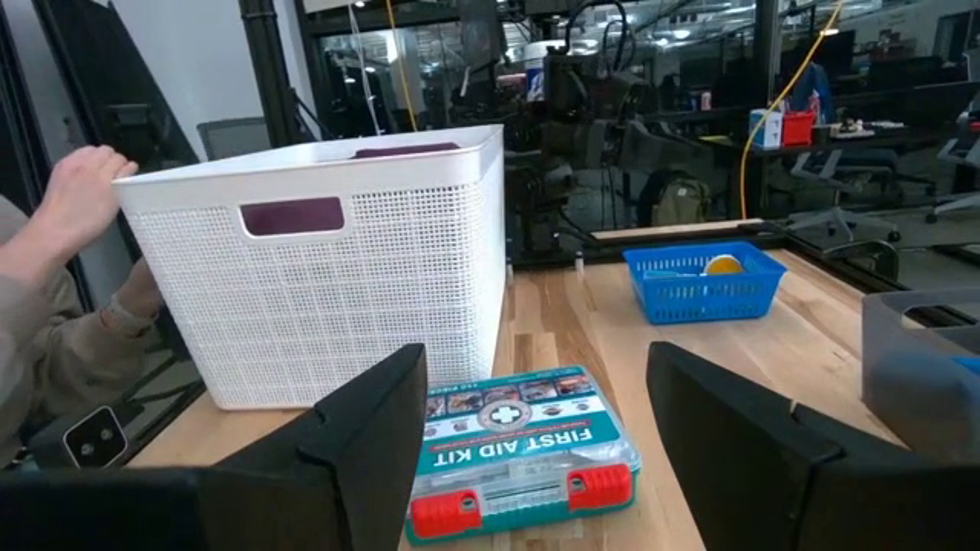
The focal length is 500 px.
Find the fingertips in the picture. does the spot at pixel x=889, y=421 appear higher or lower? lower
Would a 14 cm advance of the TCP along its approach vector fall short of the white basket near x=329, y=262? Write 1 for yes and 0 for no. 1
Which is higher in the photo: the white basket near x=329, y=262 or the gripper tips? the white basket near x=329, y=262
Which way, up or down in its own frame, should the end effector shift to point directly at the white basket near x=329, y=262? down
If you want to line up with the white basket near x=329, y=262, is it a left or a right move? left
